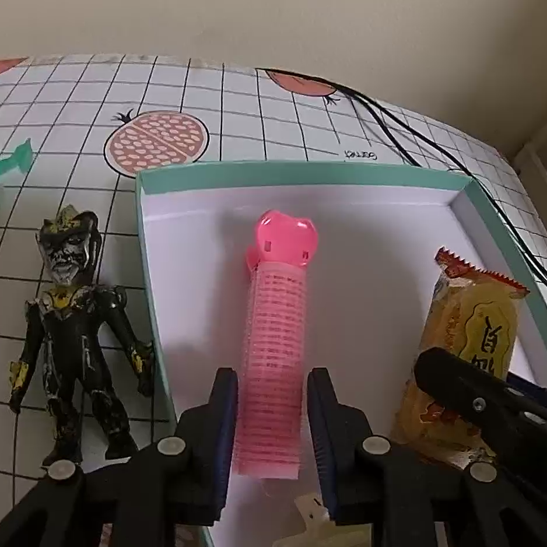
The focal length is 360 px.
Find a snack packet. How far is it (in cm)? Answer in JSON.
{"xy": [475, 330], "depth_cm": 13.3}
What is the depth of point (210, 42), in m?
0.288
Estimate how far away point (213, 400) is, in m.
0.099
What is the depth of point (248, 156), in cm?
21.5
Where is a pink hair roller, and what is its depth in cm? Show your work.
Position in the image: (274, 354)
Edges: (243, 343), (304, 347)
Apparent size = sqrt((304 - 243)^2 + (347 - 343)^2) = 61 px
True size ≈ 2.3 cm
Depth = focal length * true size / apparent size = 360 * 2.3 / 61 = 13.6 cm
